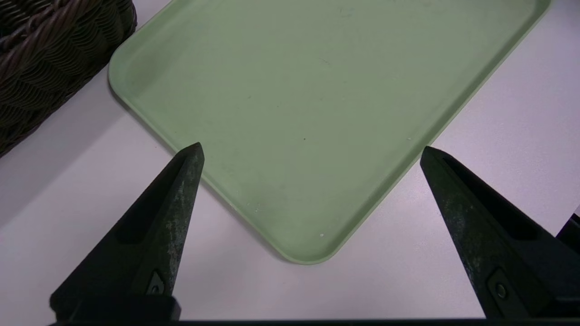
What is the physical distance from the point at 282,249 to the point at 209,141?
116 mm

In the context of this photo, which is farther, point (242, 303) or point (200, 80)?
point (200, 80)

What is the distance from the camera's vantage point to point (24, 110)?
0.24m

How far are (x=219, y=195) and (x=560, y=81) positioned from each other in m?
0.35

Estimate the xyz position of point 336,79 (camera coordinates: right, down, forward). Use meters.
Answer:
(0.045, -0.081, 0.279)

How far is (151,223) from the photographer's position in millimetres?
79

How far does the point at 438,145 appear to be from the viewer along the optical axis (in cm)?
27.3

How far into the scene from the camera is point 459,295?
0.25 metres

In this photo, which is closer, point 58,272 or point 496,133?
point 58,272

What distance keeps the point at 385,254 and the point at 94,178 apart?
26.9cm

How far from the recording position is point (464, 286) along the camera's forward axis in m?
0.25

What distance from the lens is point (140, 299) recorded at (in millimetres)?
60

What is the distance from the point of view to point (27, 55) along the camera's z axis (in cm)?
17.7

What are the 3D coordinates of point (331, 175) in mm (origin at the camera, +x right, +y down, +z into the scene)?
(38, 10, 265)

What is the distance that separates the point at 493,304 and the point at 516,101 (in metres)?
0.28

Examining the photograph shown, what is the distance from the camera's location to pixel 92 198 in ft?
0.85
